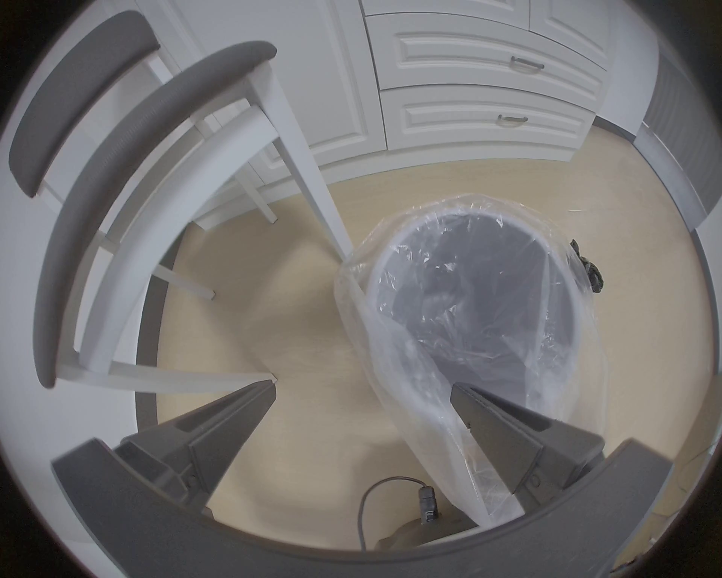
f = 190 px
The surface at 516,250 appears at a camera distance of 18.4 cm.
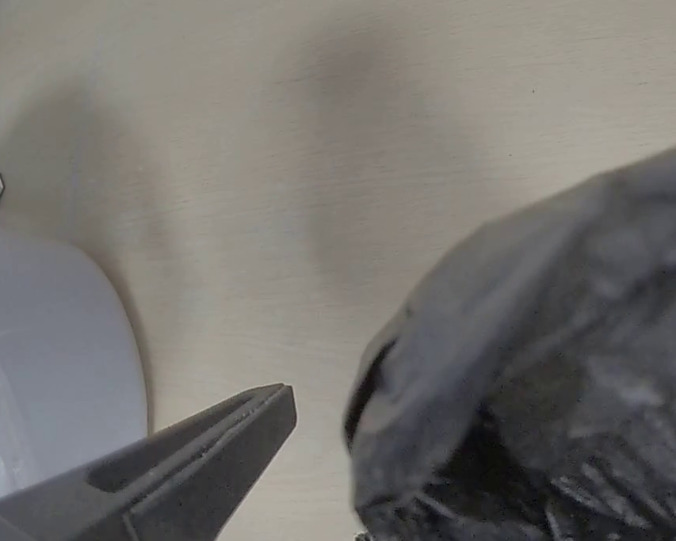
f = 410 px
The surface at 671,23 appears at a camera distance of 12.8 cm.
